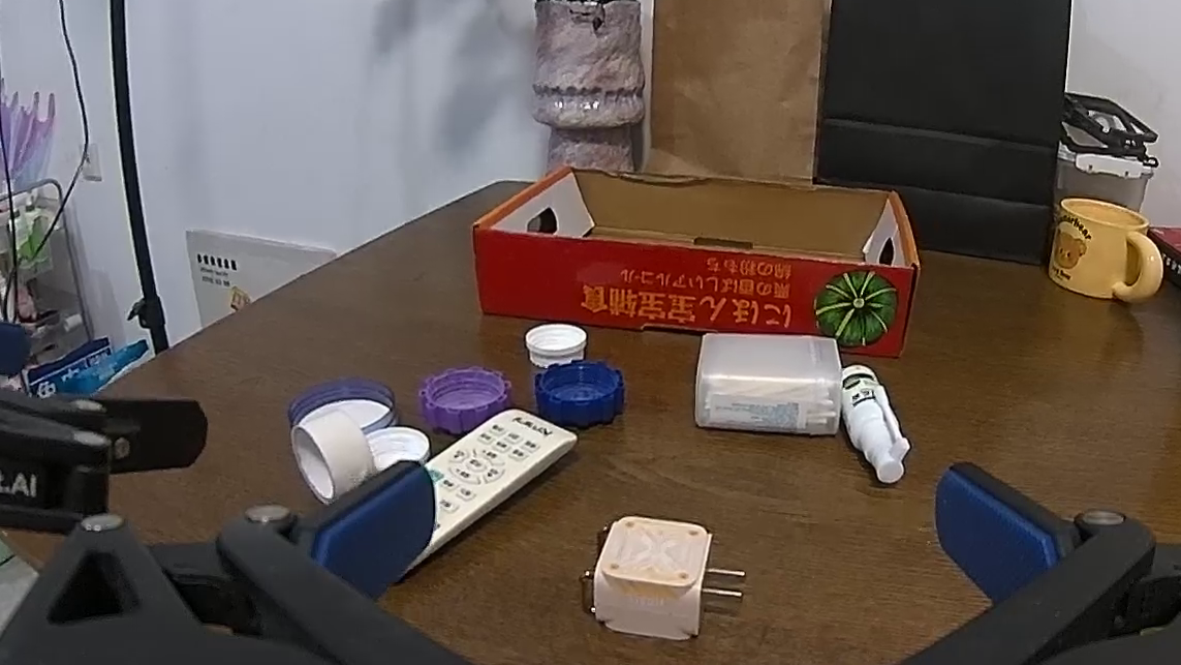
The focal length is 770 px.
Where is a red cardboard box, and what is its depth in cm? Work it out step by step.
Position in the image: (591, 246)
Endpoints: (474, 229), (915, 277)
Size in the image = sqrt((915 - 474)^2 + (277 - 229)^2) = 444 px
True size ≈ 31.8 cm
Distance = focal length * true size / size in the image = 770 * 31.8 / 444 = 55.1 cm
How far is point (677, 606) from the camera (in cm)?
27.9
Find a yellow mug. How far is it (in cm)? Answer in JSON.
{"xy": [1096, 237], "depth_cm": 64.9}
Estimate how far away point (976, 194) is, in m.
0.749
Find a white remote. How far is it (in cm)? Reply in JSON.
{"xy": [499, 456], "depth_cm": 36.7}
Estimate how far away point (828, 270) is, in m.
0.517
